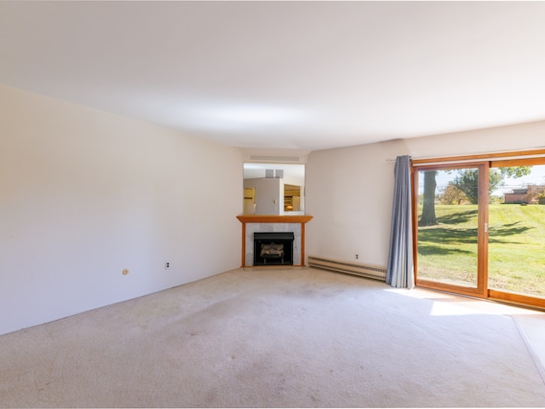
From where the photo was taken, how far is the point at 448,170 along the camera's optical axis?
13.2 ft

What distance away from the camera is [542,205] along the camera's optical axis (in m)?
3.45

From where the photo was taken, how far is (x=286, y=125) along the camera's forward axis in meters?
3.53

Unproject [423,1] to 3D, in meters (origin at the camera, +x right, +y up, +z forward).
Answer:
(0.77, 1.04, 1.39)

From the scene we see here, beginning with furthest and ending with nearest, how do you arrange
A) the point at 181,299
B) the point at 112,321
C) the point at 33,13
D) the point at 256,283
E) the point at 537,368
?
the point at 256,283
the point at 181,299
the point at 112,321
the point at 537,368
the point at 33,13

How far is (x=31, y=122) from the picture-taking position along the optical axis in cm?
250

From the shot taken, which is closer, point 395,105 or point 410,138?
point 395,105

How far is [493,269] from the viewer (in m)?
3.70

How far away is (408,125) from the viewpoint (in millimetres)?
3537

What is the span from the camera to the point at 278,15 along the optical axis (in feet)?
4.80

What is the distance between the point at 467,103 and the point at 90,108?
13.4ft

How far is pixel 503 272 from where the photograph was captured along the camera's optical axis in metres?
3.66

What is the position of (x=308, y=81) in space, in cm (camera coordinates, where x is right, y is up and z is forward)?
(31, 105, 226)

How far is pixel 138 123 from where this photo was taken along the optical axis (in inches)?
134

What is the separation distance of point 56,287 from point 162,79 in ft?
7.94

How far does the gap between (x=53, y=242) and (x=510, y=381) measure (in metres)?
4.18

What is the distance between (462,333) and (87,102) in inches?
178

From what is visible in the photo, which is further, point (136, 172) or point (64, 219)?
point (136, 172)

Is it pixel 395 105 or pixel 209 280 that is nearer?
pixel 395 105

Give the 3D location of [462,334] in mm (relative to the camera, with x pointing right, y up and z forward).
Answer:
(1859, -1281, 2676)

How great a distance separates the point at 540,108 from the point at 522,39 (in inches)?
67.1

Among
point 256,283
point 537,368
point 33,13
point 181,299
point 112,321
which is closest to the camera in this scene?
point 33,13

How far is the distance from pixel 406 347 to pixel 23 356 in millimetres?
3246
